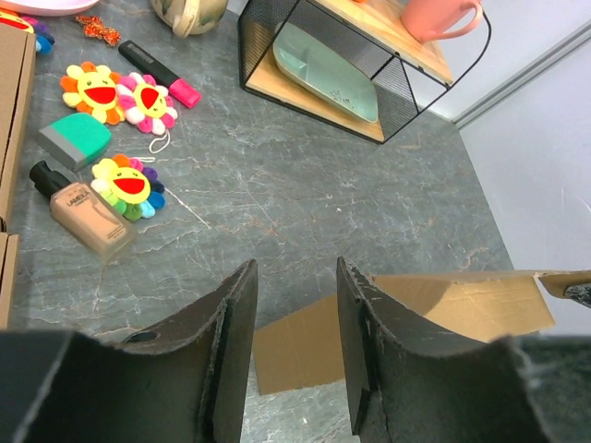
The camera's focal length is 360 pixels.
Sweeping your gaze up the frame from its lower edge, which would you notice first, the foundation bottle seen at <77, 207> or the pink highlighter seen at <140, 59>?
the foundation bottle
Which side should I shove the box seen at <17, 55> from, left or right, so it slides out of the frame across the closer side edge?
right
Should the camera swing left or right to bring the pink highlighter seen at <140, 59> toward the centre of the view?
left
